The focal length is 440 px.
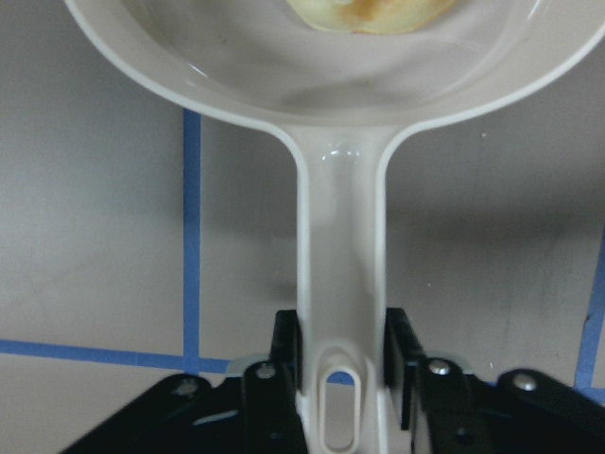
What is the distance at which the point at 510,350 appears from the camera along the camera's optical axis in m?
0.262

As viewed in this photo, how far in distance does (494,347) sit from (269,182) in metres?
0.165

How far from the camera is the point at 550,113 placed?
235 mm

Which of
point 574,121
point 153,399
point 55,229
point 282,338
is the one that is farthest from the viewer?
point 55,229

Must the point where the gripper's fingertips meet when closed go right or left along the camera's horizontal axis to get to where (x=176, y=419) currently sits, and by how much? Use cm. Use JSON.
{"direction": "left", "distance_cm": 4.0}

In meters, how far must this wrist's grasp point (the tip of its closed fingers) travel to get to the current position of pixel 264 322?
0.116

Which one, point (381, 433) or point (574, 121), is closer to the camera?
point (381, 433)

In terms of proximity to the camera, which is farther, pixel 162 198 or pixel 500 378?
pixel 162 198

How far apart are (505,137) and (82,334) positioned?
0.903ft

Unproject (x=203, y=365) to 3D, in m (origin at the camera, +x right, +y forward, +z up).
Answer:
(-0.066, 0.275, -0.087)

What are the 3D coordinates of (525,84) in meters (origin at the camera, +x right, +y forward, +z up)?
(0.078, 0.160, 0.051)

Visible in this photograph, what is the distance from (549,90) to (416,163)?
0.257ft

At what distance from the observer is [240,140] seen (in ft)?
0.808

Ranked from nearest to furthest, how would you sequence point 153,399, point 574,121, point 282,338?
point 153,399, point 282,338, point 574,121

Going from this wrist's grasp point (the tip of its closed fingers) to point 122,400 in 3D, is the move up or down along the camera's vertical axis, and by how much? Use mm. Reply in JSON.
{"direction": "down", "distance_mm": 73}

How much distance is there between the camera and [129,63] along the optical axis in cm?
15.8

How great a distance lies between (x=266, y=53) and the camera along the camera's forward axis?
0.202 metres

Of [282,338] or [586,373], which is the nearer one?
[282,338]

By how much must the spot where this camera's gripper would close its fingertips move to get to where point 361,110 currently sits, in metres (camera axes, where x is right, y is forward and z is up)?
(0.012, 0.042, 0.091)

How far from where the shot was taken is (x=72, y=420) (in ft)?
0.942

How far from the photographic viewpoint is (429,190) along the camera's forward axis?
0.246m

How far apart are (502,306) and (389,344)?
14.4cm

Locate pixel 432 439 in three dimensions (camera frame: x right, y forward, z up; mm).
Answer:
(23, 82, -40)

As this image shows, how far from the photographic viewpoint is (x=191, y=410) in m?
0.099

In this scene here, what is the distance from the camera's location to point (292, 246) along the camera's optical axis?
0.842 ft

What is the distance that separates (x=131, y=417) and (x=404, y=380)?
0.229 ft

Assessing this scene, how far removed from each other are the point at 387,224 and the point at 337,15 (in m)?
0.113
